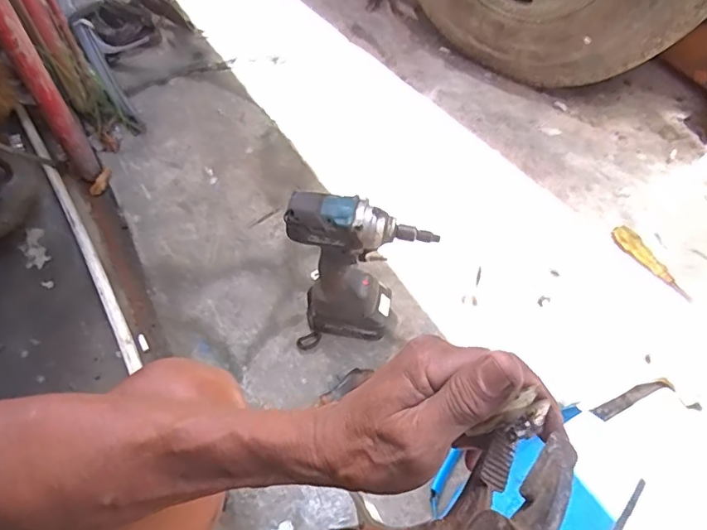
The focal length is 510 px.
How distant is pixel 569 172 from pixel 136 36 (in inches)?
39.40

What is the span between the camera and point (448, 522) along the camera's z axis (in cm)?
25.3

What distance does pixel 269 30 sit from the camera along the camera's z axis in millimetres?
1198

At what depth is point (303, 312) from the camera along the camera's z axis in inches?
31.00

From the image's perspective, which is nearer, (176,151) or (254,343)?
(254,343)

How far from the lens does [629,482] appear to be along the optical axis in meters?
0.58

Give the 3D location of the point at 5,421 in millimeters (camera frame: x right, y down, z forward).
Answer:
(-207, 93, 304)

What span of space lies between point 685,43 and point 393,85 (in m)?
0.57

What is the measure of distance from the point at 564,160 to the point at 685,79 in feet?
1.20

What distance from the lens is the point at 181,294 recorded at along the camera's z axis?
80.9 centimetres

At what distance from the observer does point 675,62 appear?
1048mm

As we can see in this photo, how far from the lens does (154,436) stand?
0.30 metres

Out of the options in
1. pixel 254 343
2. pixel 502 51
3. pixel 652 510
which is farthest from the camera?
pixel 502 51

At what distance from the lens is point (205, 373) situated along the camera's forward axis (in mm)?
401

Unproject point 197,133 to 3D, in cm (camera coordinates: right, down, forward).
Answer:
(-32.3, -27.3, 106.3)

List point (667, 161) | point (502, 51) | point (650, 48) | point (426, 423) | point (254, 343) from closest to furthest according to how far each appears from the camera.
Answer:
point (426, 423), point (254, 343), point (650, 48), point (667, 161), point (502, 51)

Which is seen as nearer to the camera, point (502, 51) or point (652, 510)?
point (652, 510)

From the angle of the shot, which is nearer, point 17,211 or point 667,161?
point 17,211

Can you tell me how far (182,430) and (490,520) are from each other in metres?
0.17

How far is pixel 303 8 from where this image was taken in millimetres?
1265

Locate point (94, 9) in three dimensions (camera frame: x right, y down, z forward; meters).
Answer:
(-0.594, -0.586, 1.173)

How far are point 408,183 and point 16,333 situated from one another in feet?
2.29

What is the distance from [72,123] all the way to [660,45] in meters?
0.99
